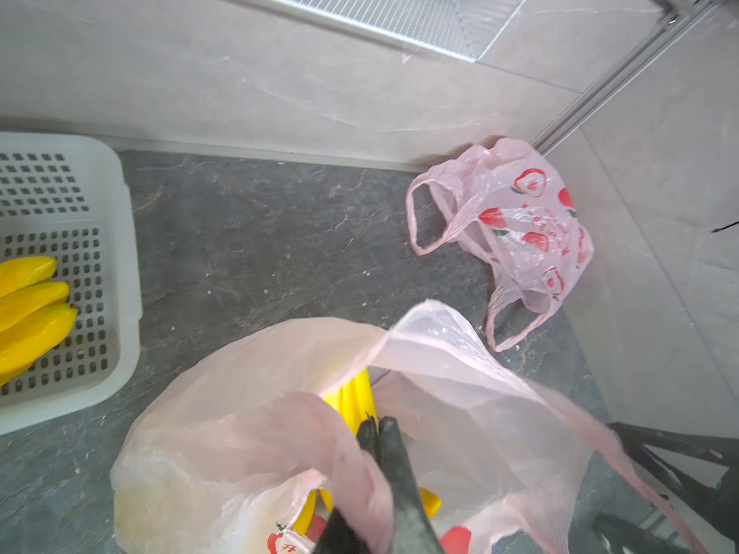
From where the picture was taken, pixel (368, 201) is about 589 mm away.
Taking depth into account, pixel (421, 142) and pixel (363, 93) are 183 mm apart.
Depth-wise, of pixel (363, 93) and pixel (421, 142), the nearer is pixel (363, 93).
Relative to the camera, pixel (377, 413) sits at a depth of 330 mm.
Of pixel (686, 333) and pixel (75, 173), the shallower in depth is pixel (75, 173).
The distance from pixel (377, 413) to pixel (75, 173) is 415 mm.
